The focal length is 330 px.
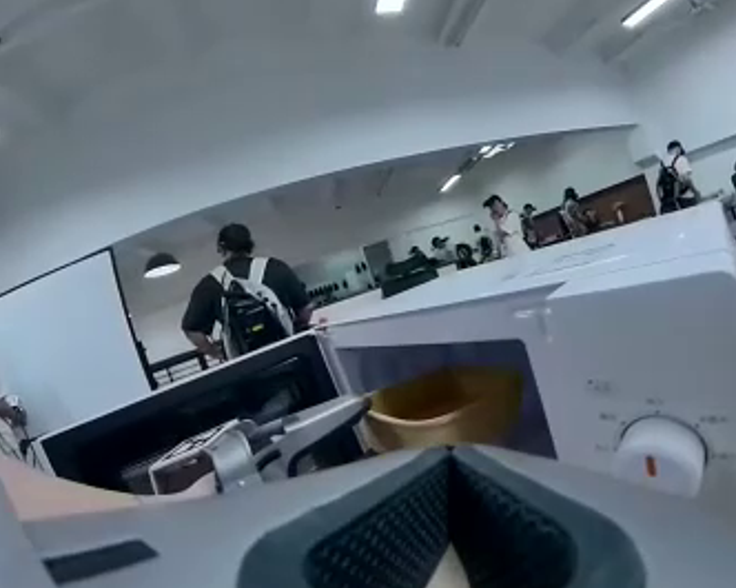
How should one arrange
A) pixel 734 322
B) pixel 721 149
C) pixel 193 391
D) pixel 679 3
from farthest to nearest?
pixel 721 149, pixel 679 3, pixel 193 391, pixel 734 322

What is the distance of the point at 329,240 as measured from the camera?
4.360 metres

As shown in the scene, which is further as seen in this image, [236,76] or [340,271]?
[340,271]

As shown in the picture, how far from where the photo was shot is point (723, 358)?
0.246ft

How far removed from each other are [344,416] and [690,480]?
24.4 centimetres

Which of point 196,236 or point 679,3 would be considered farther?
point 196,236

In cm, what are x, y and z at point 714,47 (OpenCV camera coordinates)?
(360.5, -276.7, 184.0)

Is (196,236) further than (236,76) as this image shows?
Yes

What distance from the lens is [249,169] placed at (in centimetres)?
284.9

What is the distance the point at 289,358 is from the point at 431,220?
14.115 feet

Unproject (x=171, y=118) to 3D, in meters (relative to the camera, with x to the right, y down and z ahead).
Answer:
(-1.825, -1.503, 2.733)

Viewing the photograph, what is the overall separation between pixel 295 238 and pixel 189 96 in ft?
6.679

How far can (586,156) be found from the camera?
4073 millimetres

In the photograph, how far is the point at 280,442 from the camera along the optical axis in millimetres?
261

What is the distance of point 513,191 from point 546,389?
495.9 cm

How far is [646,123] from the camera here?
10.369 ft

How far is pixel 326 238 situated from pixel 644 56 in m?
4.891

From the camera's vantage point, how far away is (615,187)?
3.919m

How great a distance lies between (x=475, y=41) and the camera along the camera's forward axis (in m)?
3.012

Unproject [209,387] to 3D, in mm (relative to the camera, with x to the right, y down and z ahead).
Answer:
(-180, 103, 374)

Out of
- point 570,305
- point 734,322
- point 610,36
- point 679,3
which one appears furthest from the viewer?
point 610,36

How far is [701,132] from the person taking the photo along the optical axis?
8.042ft

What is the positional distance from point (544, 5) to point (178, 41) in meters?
3.582
